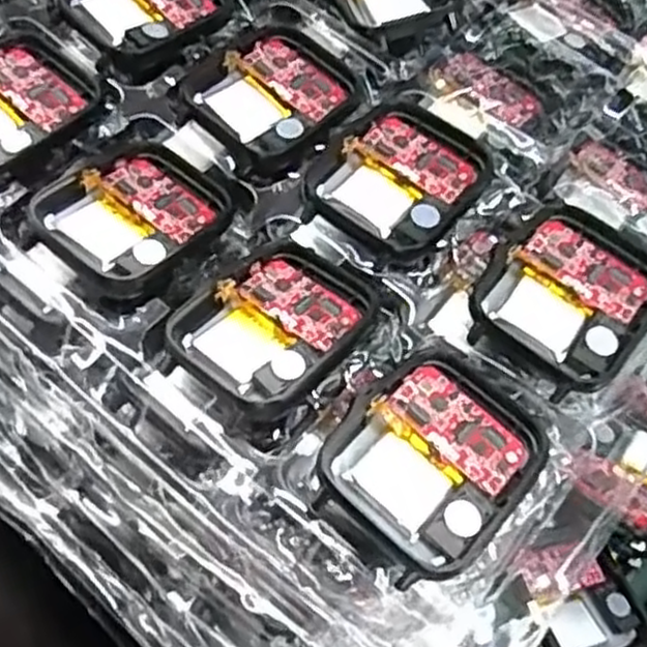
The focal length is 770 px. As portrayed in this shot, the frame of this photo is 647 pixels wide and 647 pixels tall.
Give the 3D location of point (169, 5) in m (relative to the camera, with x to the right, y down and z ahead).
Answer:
(-0.046, -0.094, 0.226)

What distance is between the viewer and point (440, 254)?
0.203 m

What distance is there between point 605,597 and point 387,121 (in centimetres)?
17.1

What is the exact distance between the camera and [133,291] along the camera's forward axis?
184 mm

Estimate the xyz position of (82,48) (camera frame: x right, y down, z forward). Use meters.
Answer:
(-0.071, -0.081, 0.224)

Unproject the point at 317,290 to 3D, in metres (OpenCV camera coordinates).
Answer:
(-0.002, -0.008, 0.188)

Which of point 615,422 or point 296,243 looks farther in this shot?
point 615,422

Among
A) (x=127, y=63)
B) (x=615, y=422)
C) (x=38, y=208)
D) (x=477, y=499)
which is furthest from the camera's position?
(x=615, y=422)

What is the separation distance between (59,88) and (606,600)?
0.231 meters

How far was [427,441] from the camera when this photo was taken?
0.168 meters

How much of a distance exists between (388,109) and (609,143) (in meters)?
0.066

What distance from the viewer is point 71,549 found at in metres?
0.235

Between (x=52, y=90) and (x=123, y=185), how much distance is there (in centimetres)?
3.5

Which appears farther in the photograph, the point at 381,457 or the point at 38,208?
the point at 38,208

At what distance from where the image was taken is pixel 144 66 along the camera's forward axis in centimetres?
21.5

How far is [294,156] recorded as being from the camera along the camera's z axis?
20.3 cm

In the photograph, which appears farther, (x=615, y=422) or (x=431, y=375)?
(x=615, y=422)

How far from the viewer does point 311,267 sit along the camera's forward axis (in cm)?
19.4

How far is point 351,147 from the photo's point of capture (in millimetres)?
203

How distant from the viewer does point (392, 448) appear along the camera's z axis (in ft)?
0.550

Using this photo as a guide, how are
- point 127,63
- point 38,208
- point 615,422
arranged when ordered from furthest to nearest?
point 615,422 > point 127,63 > point 38,208

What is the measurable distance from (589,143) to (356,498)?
125mm
